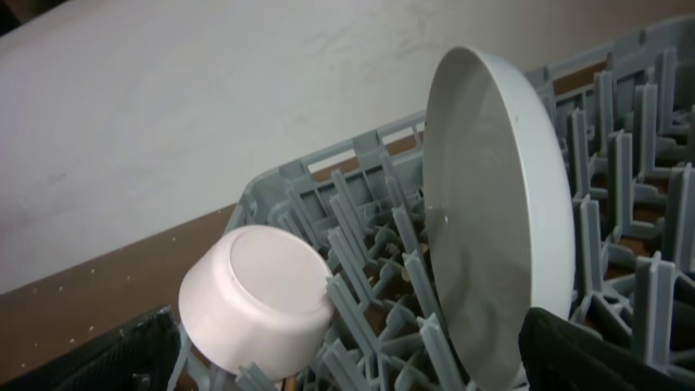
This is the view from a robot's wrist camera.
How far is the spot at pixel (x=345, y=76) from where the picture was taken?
56.6 centimeters
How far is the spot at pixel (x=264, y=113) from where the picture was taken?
59.0 centimeters
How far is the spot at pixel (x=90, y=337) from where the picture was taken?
47.3 centimeters
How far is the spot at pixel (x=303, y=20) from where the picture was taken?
52.5 centimeters
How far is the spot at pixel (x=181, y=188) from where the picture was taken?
65.2 centimeters
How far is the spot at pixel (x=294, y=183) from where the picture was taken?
43.4 centimeters
